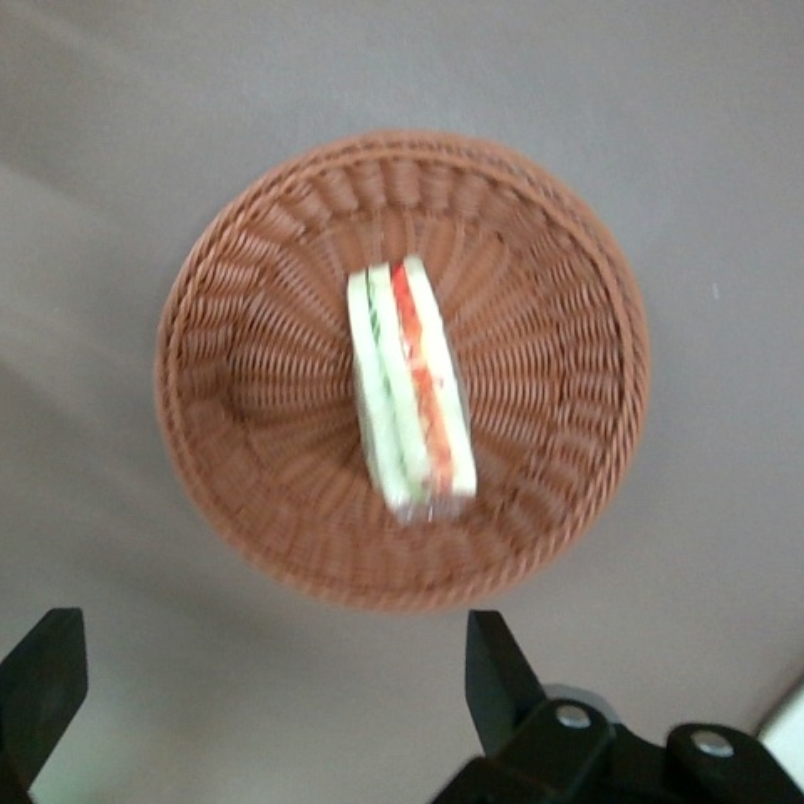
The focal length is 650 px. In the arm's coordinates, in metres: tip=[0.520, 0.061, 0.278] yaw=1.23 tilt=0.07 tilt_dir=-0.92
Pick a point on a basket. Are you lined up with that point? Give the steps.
Basket: at (292, 377)
Spot straight below the gripper: (324, 398)
Gap right in the image ≈ -0.020 m
Gap up in the image ≈ 0.014 m
Image right, in the arm's axes = (cos(yaw), sin(yaw)) = (cos(1.23), sin(1.23)) = (0.334, 0.942)
Image up, in the arm's axes = (-sin(yaw), cos(yaw)) = (-0.942, 0.334)
Move = gap right × image right + gap up × image up = -0.020 × (0.334, 0.942) + 0.014 × (-0.942, 0.334) = (-0.020, -0.014) m
Goal = tip + move = (0.520, 0.061) + (-0.020, -0.014) = (0.500, 0.047) m
Length of the move = √((-0.020)² + (-0.014)²) = 0.024 m
Lined up (within 0.02 m)? 0.024 ≥ 0.02, so no
